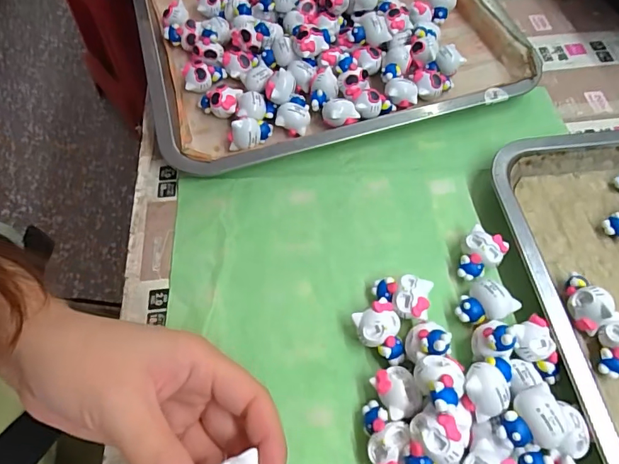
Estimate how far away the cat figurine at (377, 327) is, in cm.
25.8
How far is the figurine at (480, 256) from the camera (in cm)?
28.4
